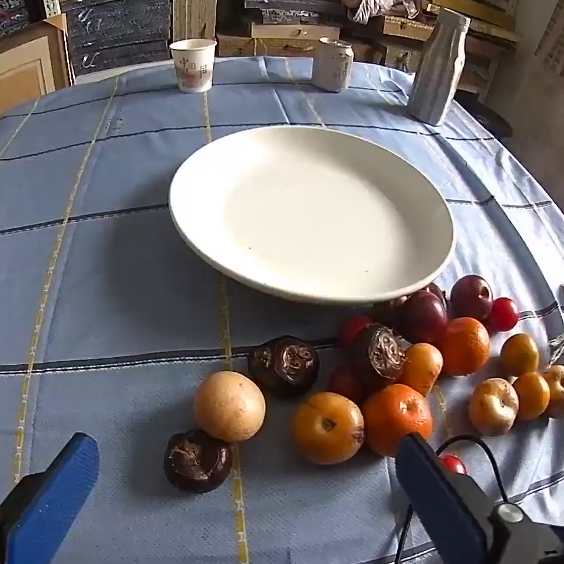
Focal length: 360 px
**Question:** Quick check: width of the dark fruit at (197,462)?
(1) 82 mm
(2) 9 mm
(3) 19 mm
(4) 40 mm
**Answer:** (4) 40 mm

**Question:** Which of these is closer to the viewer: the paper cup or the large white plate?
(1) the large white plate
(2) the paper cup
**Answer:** (1) the large white plate

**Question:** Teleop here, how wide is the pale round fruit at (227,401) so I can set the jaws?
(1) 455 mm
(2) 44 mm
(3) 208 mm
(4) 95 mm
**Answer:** (2) 44 mm

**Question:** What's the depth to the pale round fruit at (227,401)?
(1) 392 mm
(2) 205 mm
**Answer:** (2) 205 mm

